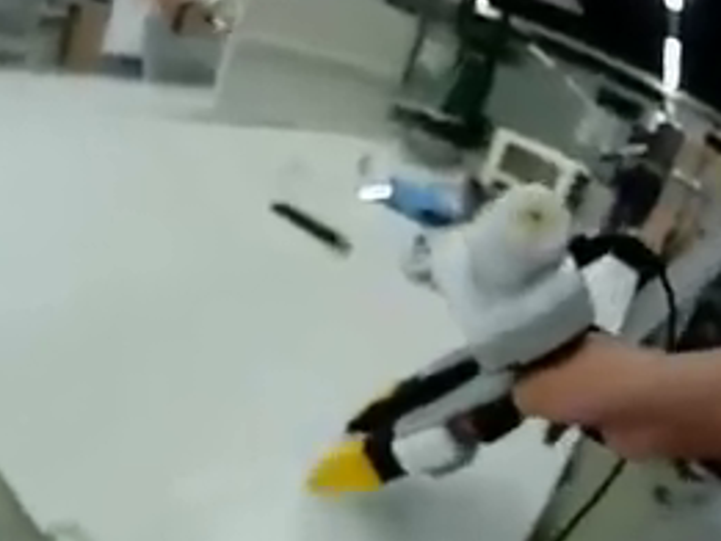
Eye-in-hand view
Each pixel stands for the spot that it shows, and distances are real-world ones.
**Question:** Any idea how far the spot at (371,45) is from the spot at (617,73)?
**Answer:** Roughly 4.31m

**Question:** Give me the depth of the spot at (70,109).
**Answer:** Roughly 0.88m

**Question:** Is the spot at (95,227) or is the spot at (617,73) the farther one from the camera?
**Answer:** The spot at (617,73)

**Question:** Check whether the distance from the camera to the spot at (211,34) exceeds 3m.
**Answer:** No

